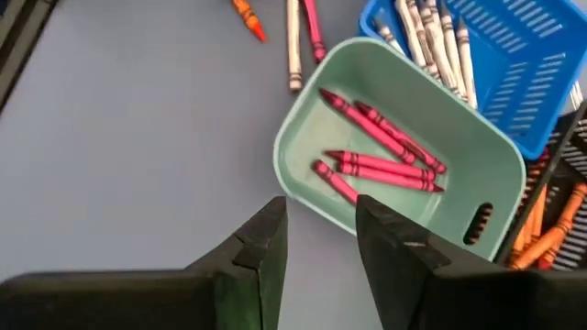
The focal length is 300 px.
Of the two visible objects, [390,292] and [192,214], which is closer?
[390,292]

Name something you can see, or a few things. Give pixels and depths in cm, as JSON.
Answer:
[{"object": "blue tray", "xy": [514, 101], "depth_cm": 23.2}, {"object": "teal tray", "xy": [303, 137], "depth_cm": 21.8}]

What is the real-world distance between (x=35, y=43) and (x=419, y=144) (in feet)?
0.900

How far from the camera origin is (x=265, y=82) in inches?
8.57

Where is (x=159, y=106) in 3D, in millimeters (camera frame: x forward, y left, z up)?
(203, 91, 39)

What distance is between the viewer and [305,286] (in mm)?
221

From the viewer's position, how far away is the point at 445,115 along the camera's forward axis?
0.198 meters

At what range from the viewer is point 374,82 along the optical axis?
0.667 feet

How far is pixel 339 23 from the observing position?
0.753ft

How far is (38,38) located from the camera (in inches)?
7.43

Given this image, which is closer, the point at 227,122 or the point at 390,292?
the point at 390,292

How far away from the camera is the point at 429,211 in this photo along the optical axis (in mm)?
239

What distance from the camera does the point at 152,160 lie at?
202mm

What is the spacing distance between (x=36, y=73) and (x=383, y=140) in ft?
0.779

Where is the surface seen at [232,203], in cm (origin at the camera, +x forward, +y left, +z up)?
(21.2, 4.3, -2.7)

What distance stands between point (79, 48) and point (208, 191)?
125 mm

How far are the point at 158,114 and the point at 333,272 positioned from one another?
0.170m

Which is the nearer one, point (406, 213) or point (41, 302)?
point (41, 302)
